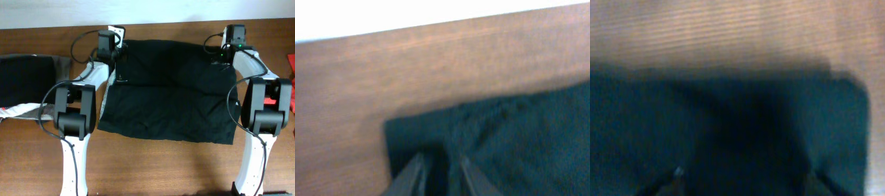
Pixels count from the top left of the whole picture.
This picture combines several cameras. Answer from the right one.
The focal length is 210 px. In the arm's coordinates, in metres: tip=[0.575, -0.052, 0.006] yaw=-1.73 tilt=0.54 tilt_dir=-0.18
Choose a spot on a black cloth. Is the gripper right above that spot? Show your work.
Black cloth: pixel (614, 129)
Where the gripper would land: (743, 178)
Offset right in the image ≈ -0.060 m
Offset up in the image ≈ 0.022 m
Image right, in the arm's axes = (cos(yaw), sin(yaw)) = (cos(-1.73), sin(-1.73)) = (-0.159, -0.987)
Image up, in the arm's axes = (-sin(yaw), cos(yaw)) = (0.987, -0.159)
Move = offset right × image right + offset up × image up = -0.060 × (-0.159, -0.987) + 0.022 × (0.987, -0.159) = (0.031, 0.056) m
Target = tip + move = (0.575, -0.052) + (0.031, 0.056) = (0.606, 0.004) m
Distance to move = √(0.031² + 0.056²) = 0.064 m
Lined up (within 0.02 m)? 0.064 ≥ 0.02, so no
